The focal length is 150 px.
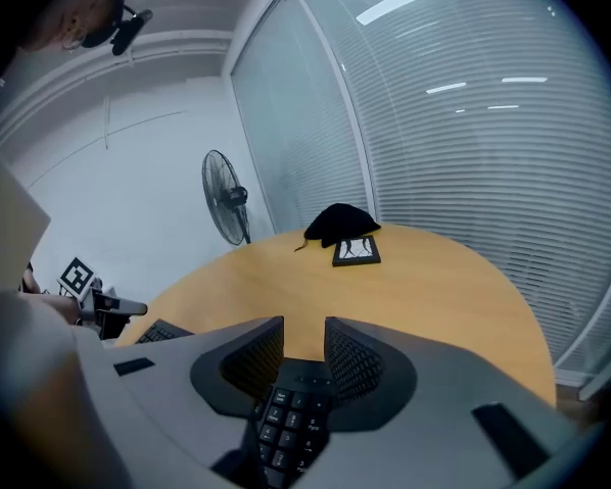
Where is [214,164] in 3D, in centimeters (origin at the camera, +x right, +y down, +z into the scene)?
(-70.9, -60.9, 101.3)

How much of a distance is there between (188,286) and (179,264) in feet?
3.40

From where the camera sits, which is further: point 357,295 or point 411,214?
point 411,214

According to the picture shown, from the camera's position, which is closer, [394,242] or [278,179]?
[394,242]

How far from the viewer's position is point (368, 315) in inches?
8.14

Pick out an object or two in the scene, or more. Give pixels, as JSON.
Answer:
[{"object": "keyboard", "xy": [288, 422]}]

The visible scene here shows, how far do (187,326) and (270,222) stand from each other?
1259 millimetres

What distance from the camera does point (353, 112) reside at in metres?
0.50

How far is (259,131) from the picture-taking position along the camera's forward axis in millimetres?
1027

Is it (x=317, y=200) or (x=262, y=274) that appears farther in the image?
(x=317, y=200)

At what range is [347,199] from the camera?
0.74 meters

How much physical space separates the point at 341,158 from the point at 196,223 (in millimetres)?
1297

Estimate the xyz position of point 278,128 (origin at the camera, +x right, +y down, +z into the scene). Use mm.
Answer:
(-184, -768, 866)

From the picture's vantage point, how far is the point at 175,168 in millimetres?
1052

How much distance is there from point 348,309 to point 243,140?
1587 mm

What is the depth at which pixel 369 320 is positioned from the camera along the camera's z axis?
20.0 cm

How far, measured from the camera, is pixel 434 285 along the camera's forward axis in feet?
0.68

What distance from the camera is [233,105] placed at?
1.10 meters
